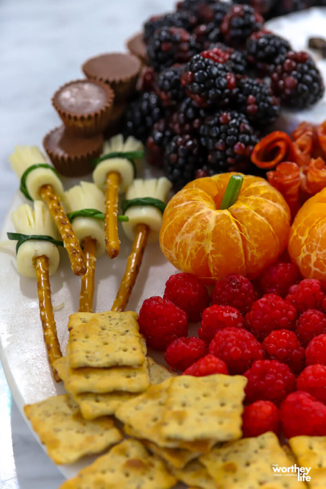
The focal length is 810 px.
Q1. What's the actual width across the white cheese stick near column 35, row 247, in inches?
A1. approximately 0.7 in

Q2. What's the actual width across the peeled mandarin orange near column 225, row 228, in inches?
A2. approximately 2.2 in

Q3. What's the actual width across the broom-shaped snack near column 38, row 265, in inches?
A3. approximately 0.7 in

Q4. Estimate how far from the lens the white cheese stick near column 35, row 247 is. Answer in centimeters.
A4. approximately 34.6 cm

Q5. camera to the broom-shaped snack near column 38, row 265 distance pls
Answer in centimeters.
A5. approximately 34.6 cm

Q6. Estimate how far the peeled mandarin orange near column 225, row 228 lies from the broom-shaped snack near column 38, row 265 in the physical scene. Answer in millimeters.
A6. approximately 81 mm

